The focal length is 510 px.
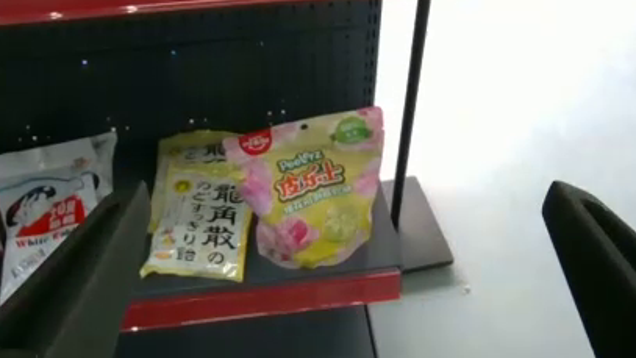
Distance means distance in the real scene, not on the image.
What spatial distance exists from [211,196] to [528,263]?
911 mm

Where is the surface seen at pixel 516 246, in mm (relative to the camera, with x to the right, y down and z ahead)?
(512, 176, 1327)

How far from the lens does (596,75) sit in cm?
175.2

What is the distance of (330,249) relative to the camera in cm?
64.6

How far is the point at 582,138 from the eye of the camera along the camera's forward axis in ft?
5.198

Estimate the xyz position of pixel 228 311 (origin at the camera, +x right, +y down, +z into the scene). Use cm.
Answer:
(-11.5, 17.3, 65.2)

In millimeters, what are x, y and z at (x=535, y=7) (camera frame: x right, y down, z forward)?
(802, -631, 1970)

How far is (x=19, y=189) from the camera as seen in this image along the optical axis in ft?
2.289

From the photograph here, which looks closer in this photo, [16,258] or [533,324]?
[16,258]

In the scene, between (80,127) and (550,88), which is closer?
(80,127)

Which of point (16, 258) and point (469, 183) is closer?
point (16, 258)

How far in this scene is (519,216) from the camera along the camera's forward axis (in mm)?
1392

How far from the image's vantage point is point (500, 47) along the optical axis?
1.826 meters

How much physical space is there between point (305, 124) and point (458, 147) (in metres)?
1.093

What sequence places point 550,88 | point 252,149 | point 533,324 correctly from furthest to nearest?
point 550,88
point 533,324
point 252,149

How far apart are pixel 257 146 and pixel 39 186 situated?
1.163 feet

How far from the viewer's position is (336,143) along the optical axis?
566 millimetres

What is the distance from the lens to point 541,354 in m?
1.135

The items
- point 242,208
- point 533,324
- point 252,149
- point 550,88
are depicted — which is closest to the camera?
point 252,149

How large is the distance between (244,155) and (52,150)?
1.124 feet

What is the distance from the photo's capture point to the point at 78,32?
0.689 metres

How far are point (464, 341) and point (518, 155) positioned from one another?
0.632 m

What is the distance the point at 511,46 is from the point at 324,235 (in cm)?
146.9
